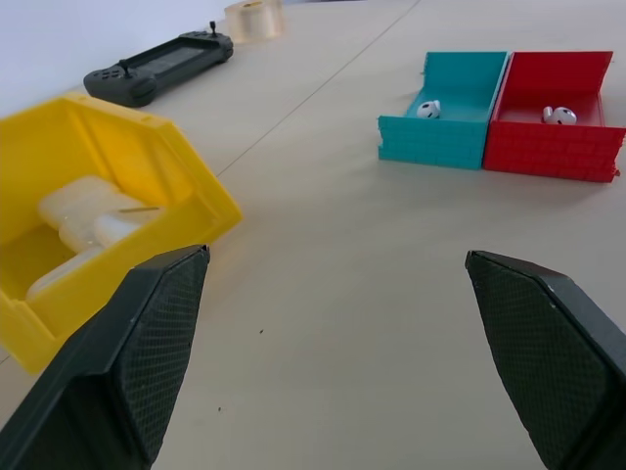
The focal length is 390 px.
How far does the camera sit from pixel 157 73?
546mm

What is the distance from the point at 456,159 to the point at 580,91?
15.9 cm

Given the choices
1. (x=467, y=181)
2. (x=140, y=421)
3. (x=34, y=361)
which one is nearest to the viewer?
(x=140, y=421)

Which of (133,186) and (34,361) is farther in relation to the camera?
(133,186)

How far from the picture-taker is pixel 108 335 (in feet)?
0.199

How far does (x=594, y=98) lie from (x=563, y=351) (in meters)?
0.389

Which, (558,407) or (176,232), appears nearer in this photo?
(558,407)

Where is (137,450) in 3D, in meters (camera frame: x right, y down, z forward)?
(-0.029, 0.036, 0.063)

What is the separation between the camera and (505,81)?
339mm

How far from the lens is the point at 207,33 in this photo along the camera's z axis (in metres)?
0.663

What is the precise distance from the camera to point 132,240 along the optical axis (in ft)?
0.806

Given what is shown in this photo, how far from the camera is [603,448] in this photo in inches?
2.30

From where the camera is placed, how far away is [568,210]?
0.268 metres

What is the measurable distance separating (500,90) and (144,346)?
1.177 ft

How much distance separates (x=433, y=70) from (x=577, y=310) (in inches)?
15.65

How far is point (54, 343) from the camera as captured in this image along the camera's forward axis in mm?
219

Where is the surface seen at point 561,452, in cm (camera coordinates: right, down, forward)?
(4.3, 3.7, 6.5)

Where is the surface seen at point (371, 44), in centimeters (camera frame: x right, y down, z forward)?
(9.6, -31.6, 63.0)

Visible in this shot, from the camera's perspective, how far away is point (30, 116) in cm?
32.3

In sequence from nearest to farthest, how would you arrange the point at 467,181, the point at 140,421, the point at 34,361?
the point at 140,421 < the point at 34,361 < the point at 467,181

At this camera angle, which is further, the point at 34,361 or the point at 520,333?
the point at 34,361

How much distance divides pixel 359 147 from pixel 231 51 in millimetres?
396

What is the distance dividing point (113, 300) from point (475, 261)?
0.084 meters
